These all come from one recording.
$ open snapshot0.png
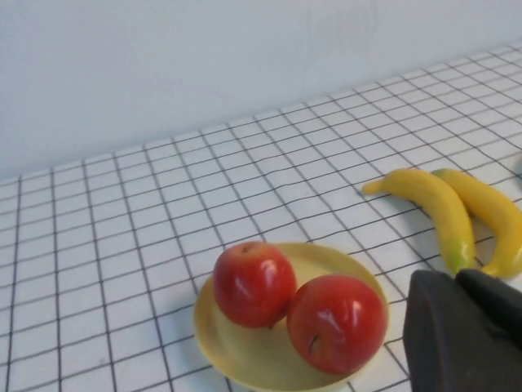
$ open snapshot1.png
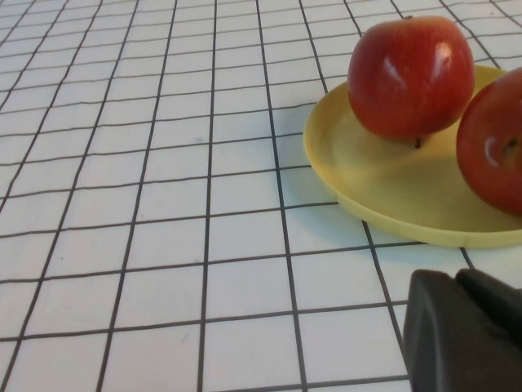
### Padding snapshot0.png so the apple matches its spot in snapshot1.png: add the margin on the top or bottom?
Bottom

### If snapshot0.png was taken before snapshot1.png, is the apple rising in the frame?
Yes

